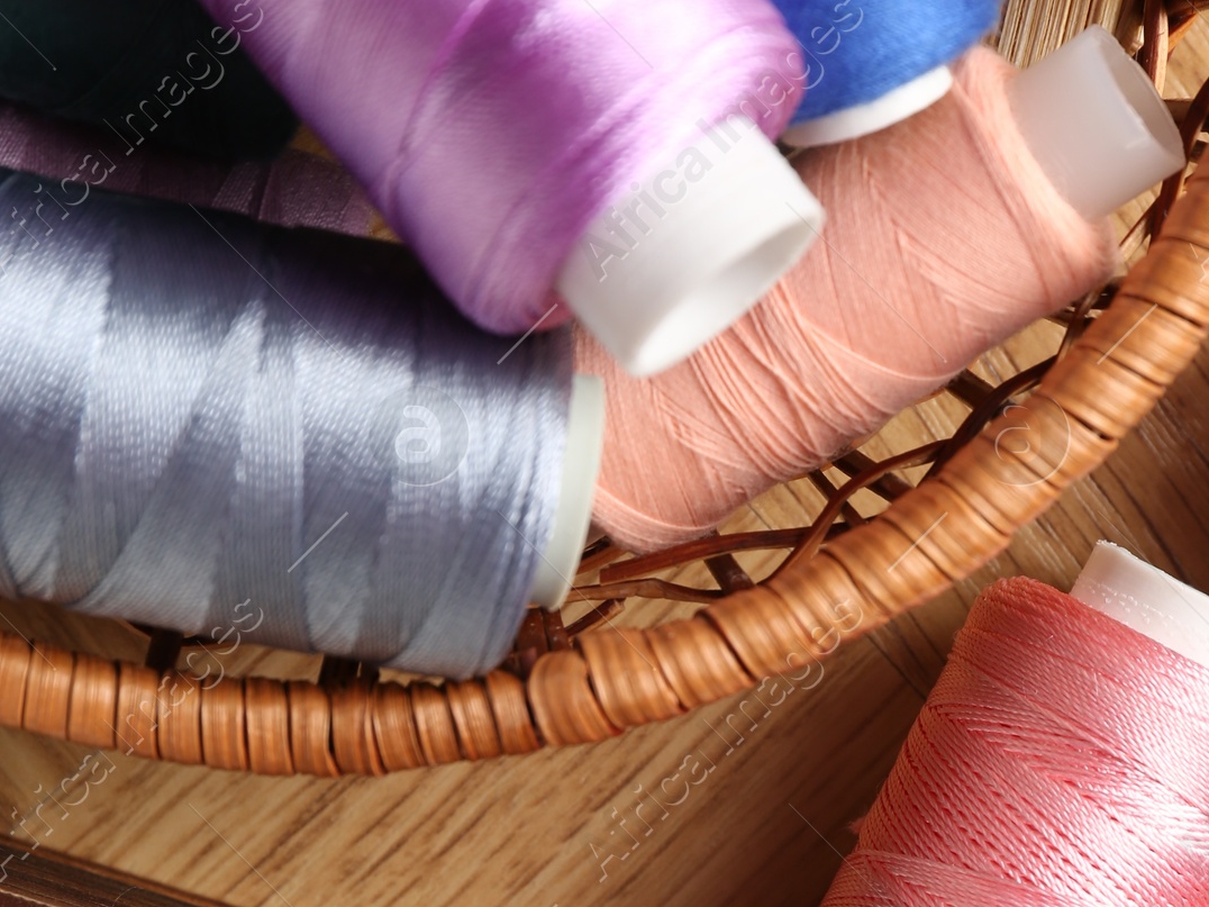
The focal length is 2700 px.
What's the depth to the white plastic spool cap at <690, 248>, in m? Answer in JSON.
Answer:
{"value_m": 0.174}
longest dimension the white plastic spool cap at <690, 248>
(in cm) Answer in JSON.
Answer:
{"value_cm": 1.7}
